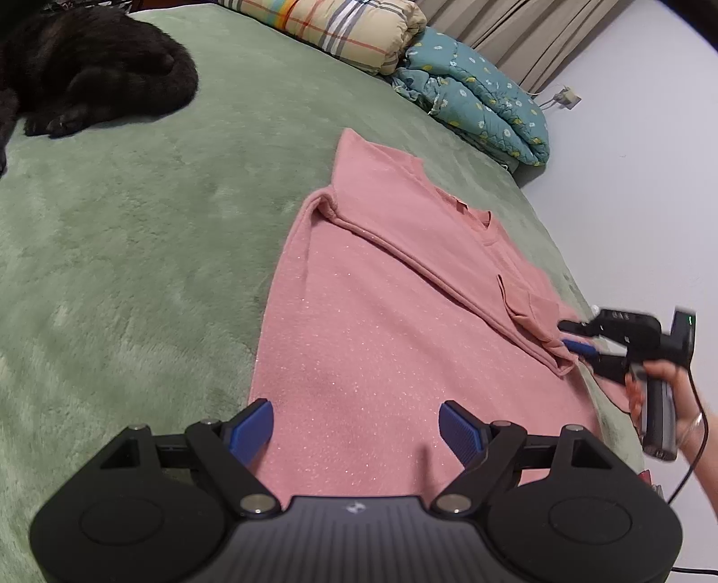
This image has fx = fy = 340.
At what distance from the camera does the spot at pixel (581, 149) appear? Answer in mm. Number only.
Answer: 943
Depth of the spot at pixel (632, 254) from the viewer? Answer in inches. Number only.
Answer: 27.7
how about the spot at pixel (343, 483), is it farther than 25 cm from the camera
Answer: No.
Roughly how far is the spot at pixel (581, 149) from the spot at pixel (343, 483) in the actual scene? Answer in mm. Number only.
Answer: 1417
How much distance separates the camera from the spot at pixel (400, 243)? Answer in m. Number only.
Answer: 0.282
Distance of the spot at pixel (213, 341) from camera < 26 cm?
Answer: Yes.
